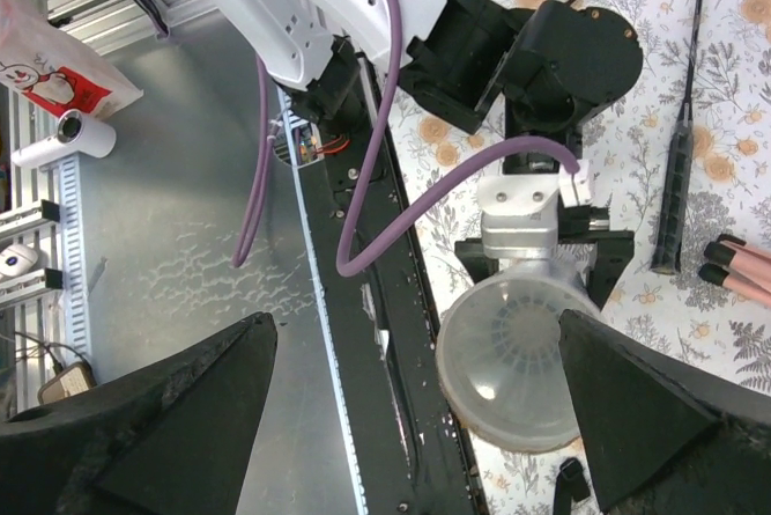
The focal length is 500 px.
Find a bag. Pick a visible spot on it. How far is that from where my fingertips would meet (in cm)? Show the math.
Where the fingertips would meet: at (417, 319), depth ≈ 14.9 cm
Bag: at (5, 43), depth ≈ 59.0 cm
Ahead = object depth − fingertip depth = 59.0 − 14.9 = 44.1 cm
Right of the fingertips ≈ -49.4 cm
Down from the fingertips ≈ -27.4 cm
Distance = √(ahead² + right² + down²) = √(44.1² + (-49.4)² + (-27.4)²) = 71.7 cm
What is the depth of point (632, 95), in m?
0.592
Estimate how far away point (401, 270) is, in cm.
60.7
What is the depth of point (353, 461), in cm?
57.3
